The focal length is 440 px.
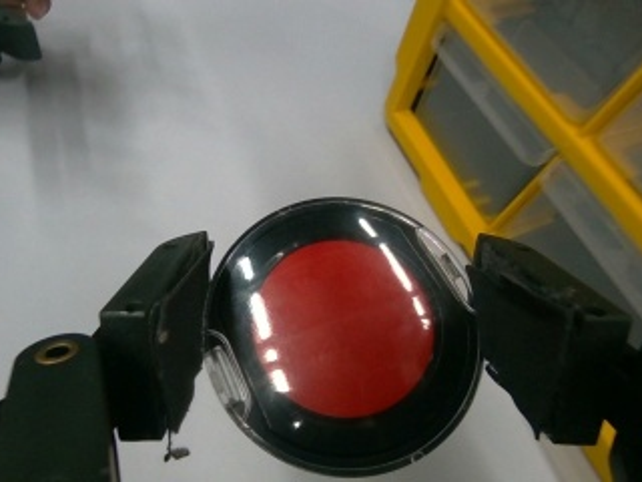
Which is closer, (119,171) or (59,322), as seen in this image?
(59,322)

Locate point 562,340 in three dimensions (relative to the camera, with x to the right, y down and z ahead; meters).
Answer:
(0.037, 0.015, 0.069)

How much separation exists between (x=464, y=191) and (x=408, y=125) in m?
0.071

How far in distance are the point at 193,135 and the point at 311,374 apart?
11.74 inches

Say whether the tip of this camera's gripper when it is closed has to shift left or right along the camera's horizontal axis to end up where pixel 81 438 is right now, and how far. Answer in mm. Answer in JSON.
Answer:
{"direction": "left", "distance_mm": 30}

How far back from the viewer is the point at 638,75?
193 millimetres

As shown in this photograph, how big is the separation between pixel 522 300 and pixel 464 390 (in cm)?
1.9

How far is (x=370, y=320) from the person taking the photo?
8.1 centimetres

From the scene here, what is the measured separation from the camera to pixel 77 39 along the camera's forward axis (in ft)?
1.212

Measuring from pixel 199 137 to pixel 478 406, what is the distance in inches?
10.74

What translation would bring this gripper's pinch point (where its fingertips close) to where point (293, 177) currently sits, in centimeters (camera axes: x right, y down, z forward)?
(-2.3, -5.5, 22.1)

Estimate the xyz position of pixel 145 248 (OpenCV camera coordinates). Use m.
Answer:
(-0.117, 0.005, 0.285)

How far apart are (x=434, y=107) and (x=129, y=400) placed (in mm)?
313

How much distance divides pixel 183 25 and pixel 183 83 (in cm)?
7.8

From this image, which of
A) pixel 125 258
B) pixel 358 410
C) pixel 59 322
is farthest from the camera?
pixel 125 258

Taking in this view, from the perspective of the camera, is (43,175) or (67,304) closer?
(67,304)

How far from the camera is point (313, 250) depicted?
0.087 metres

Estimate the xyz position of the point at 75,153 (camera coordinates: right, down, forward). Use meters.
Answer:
(-0.182, -0.065, 0.312)

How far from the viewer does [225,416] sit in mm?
242

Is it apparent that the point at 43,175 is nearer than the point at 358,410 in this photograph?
No

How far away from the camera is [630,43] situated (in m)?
0.195

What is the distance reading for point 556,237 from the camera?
261mm

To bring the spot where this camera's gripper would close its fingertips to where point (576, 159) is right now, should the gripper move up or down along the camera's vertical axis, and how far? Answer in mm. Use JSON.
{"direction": "up", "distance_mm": 48}

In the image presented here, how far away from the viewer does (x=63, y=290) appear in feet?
0.857

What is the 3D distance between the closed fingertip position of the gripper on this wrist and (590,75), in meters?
0.184

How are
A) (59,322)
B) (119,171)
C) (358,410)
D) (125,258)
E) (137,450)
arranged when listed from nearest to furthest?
(358,410) < (137,450) < (59,322) < (125,258) < (119,171)

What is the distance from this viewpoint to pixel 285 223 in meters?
0.089
